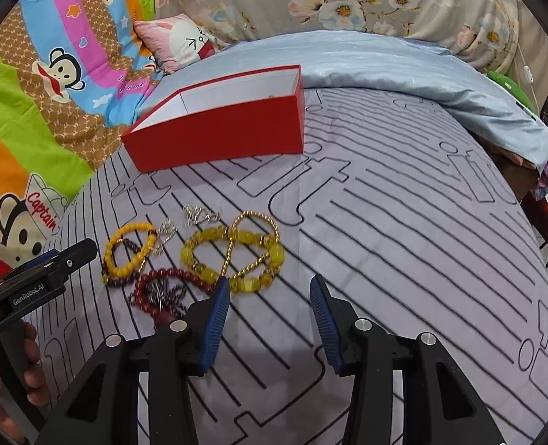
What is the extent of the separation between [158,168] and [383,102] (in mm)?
356

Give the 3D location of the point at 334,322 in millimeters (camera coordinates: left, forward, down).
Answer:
(-24, 80, 39)

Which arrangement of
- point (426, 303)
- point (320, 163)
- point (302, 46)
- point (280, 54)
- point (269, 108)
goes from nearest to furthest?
point (426, 303) < point (269, 108) < point (320, 163) < point (280, 54) < point (302, 46)

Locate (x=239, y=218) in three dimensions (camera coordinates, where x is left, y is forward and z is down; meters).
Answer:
(0.029, 0.189, -0.004)

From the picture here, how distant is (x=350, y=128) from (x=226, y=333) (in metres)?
0.258

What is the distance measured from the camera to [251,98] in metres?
0.354

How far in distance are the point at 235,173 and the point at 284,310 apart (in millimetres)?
151

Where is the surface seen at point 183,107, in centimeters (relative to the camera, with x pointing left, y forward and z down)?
(17.1, 37.0, -22.0)

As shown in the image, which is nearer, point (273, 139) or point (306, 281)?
point (306, 281)

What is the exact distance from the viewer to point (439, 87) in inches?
11.66

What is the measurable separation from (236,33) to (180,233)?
1.209 metres

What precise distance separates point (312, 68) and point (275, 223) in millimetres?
366

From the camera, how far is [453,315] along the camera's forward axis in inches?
4.07

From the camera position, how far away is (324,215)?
6.93 inches

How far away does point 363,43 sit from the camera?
0.654 m

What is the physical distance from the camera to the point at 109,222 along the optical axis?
224 mm

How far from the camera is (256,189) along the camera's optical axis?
0.210m

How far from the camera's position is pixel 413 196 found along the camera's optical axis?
0.170 metres

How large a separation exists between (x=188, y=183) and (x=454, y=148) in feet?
1.058

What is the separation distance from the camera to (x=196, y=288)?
154mm

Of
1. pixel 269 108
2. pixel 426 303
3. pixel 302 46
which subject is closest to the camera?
pixel 426 303

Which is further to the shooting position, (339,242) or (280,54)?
(280,54)

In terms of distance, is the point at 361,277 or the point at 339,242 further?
the point at 339,242
